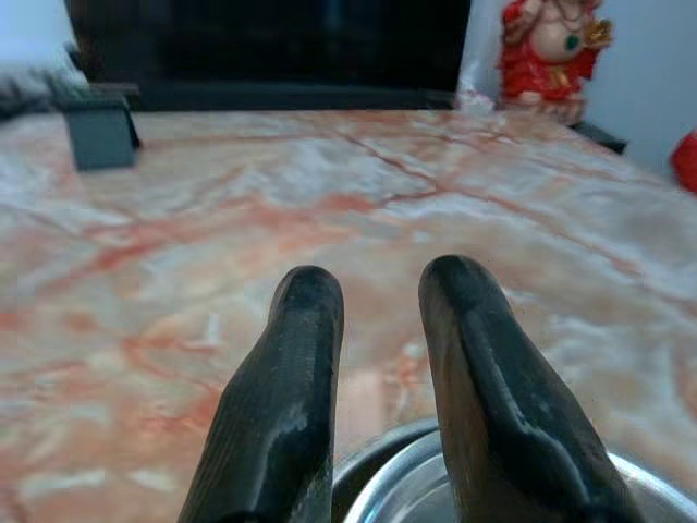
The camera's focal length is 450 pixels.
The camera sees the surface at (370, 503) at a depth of 6 inches.
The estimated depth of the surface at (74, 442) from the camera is 9 inches.
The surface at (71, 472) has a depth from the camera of 8 inches.
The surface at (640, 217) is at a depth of 18 inches.
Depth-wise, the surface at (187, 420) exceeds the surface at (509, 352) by 7 inches.
